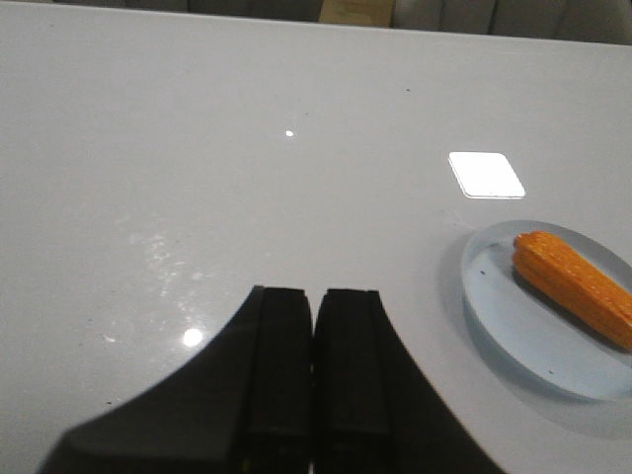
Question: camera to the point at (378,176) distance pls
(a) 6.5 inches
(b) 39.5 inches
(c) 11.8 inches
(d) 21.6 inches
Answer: (d)

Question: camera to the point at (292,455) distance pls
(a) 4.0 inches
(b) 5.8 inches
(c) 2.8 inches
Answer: (c)

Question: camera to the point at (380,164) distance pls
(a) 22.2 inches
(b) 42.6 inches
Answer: (a)

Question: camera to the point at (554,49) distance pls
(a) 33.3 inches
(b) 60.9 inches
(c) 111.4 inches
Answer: (a)

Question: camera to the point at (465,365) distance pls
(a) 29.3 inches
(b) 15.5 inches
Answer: (b)

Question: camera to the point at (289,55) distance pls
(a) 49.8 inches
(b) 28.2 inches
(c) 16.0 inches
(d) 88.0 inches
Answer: (b)

